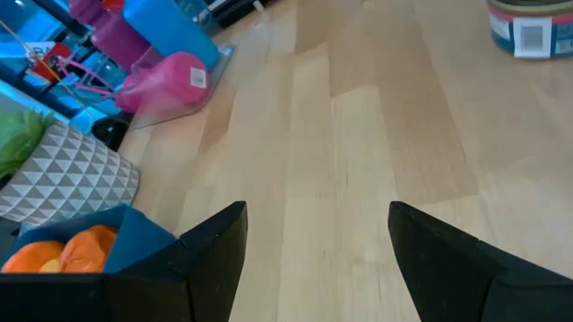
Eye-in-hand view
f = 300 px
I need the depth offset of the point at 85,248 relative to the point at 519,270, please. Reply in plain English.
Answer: Approximately 22.8 cm.
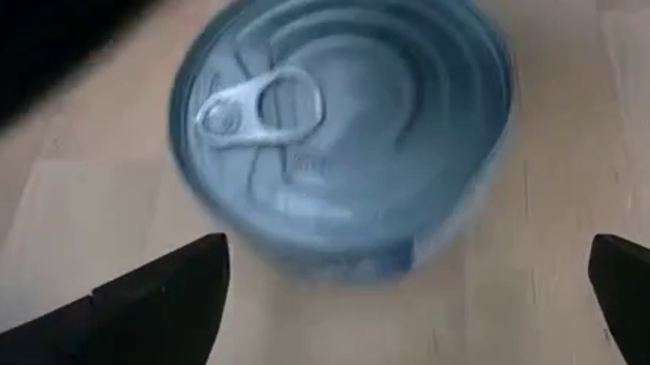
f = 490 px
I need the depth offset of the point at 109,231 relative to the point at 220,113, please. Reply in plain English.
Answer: Approximately 4.5 cm.
